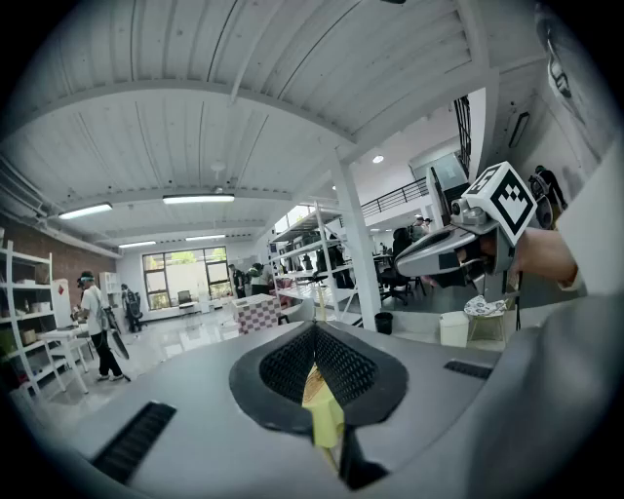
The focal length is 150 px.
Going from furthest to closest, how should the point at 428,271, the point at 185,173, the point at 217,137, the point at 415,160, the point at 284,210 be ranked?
1. the point at 415,160
2. the point at 284,210
3. the point at 185,173
4. the point at 217,137
5. the point at 428,271

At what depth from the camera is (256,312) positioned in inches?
74.85

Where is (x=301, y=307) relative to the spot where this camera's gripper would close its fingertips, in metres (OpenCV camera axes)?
(-0.144, 0.645, 1.557)

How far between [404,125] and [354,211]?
4.437ft

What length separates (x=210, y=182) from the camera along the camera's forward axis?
2187 millimetres

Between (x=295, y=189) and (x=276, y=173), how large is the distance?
0.675 meters

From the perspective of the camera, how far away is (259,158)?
6.593ft

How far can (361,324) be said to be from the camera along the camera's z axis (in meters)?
2.094

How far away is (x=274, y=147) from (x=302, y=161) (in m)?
0.593

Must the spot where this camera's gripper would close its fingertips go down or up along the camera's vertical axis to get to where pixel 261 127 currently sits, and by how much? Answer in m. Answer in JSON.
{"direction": "up", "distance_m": 1.559}

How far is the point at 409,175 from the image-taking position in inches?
251.90

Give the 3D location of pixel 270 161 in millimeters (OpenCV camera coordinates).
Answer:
(-692, -1422, 2136)

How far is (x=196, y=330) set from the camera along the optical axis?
8.996 feet

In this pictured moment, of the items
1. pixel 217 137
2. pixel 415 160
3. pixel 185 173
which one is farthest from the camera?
pixel 415 160

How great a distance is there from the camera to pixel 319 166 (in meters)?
2.448

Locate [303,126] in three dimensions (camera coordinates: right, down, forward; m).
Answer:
(-0.123, -1.592, 1.583)

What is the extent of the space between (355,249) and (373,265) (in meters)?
0.377

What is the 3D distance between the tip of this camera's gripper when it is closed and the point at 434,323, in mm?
2150

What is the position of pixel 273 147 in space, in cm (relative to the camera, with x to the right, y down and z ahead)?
(-57.8, -147.3, 185.7)

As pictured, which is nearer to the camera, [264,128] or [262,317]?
[264,128]

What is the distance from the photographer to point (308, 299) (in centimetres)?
158.8

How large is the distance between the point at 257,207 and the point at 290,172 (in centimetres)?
157.6

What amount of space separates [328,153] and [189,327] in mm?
5111

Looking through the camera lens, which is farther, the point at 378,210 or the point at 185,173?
the point at 378,210

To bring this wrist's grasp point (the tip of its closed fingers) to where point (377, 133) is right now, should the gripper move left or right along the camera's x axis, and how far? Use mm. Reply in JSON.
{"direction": "right", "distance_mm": 826}

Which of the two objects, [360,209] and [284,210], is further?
[284,210]

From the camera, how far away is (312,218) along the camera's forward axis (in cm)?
221.7
